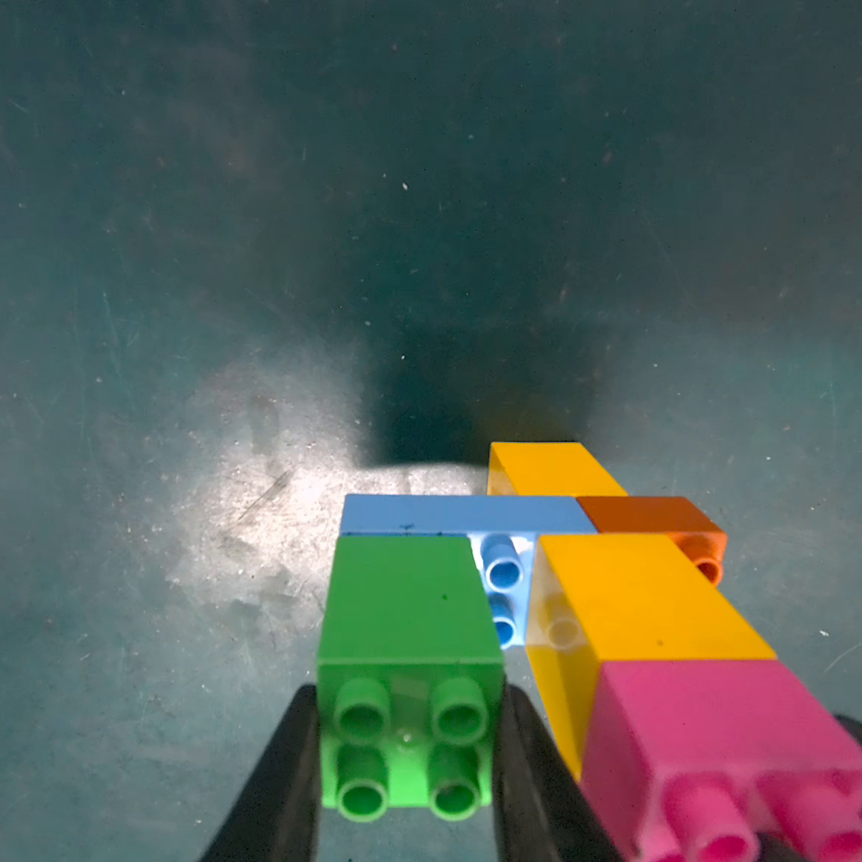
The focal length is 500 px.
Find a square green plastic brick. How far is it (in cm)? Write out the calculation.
Pixel: (409, 650)
Edge pixels: (318, 678), (503, 678)
Size in the image = 503 - 318 = 185 px
True size ≈ 3.1 cm
Depth = focal length × true size / size in the image = 500 × 3.1 / 185 = 8.4 cm
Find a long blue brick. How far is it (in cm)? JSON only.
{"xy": [499, 523], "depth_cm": 12.1}
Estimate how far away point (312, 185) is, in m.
0.14
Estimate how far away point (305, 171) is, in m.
0.14
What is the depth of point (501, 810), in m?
0.09
